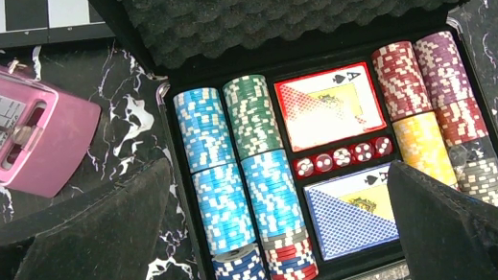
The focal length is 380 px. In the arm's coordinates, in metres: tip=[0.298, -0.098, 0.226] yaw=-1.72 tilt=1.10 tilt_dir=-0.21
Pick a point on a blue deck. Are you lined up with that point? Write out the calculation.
Blue deck: at (352, 219)
Spot straight below the gripper: (255, 190)
Offset right in the picture ≈ 0.085 m
Offset up in the picture ≈ -0.023 m
Picture right, in the arm's axes = (cos(yaw), sin(yaw)) = (cos(-1.72), sin(-1.72)) = (-0.149, -0.989)
Picture up, in the arm's axes = (-sin(yaw), cos(yaw)) = (0.989, -0.149)
Move = offset right × picture right + offset up × picture up = 0.085 × (-0.149, -0.989) + (-0.023) × (0.989, -0.149) = (-0.035, -0.081) m
Target = tip + move = (0.298, -0.098) + (-0.035, -0.081) = (0.263, -0.179) m
Length of the move = √((-0.035)² + (-0.081)²) = 0.088 m
Lined up (within 0.02 m)? 0.088 ≥ 0.02, so no
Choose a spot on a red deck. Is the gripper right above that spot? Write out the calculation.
Red deck: at (331, 105)
Spot straight below the gripper: (255, 190)
Offset right in the picture ≈ 0.069 m
Offset up in the picture ≈ 0.079 m
Picture right, in the arm's axes = (cos(yaw), sin(yaw)) = (cos(-1.72), sin(-1.72)) = (-0.149, -0.989)
Picture up, in the arm's axes = (-sin(yaw), cos(yaw)) = (0.989, -0.149)
Move = offset right × picture right + offset up × picture up = 0.069 × (-0.149, -0.989) + 0.079 × (0.989, -0.149) = (0.068, -0.080) m
Target = tip + move = (0.298, -0.098) + (0.068, -0.080) = (0.366, -0.178) m
Length of the move = √(0.068² + (-0.080)²) = 0.105 m
Lined up (within 0.02 m)? 0.105 ≥ 0.02, so no
